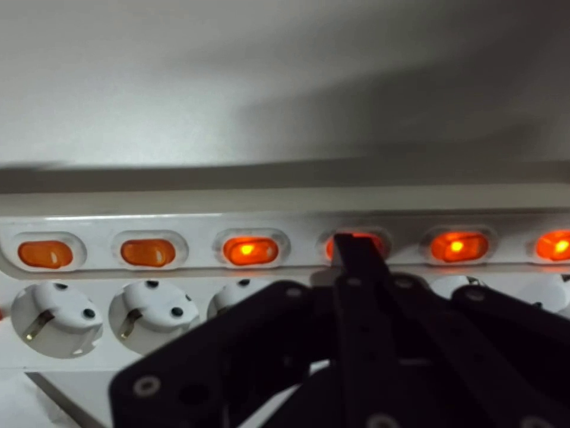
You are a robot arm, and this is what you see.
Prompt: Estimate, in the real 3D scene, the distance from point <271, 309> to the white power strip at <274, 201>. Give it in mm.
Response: 77 millimeters

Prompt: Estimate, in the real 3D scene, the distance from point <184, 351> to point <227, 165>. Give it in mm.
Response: 116 millimeters

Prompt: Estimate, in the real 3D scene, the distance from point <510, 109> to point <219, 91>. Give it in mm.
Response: 126 millimeters

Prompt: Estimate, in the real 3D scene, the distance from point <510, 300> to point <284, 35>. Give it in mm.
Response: 128 millimeters

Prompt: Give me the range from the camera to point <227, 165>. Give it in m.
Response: 0.20 meters

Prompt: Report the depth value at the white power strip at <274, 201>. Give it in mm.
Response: 183 millimeters

